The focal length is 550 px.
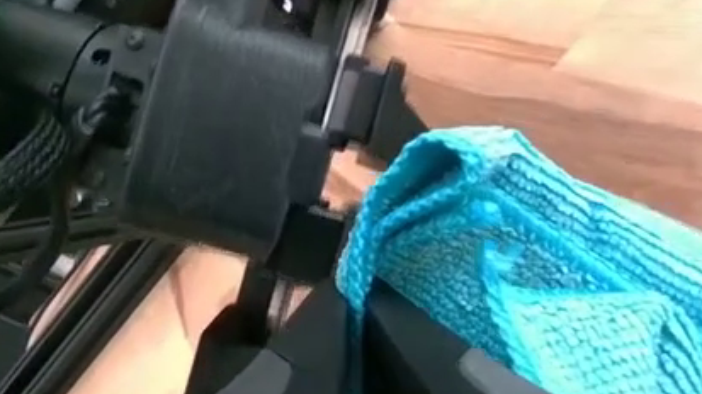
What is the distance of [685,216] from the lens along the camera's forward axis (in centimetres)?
17.0

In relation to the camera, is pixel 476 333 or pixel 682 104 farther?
pixel 682 104

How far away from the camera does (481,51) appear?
28.3 cm

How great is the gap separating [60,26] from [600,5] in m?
0.216

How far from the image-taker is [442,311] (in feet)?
0.343

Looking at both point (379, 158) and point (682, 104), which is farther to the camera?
point (682, 104)

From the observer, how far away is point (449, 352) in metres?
0.073

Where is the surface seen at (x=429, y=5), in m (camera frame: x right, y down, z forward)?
(0.047, -0.117, 0.346)

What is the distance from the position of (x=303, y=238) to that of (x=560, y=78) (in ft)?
0.466

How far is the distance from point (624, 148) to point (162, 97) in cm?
15.6

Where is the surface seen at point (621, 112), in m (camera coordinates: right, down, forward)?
(0.096, -0.030, 0.206)

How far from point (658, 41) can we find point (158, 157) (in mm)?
187

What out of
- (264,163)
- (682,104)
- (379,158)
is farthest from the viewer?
(682,104)

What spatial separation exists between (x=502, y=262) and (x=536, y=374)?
0.83 inches

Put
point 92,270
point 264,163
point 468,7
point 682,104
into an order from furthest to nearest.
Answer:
point 92,270 → point 468,7 → point 682,104 → point 264,163

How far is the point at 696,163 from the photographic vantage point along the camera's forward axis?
0.580ft

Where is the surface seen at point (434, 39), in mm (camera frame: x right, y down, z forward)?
(47, -89, 320)

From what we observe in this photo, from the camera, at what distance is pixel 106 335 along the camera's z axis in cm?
38.3

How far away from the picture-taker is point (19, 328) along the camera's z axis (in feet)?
1.452

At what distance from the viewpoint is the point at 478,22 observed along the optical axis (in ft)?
0.982

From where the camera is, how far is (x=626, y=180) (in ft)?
0.620

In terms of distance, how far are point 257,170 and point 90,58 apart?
48 mm

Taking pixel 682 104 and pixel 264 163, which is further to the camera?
pixel 682 104
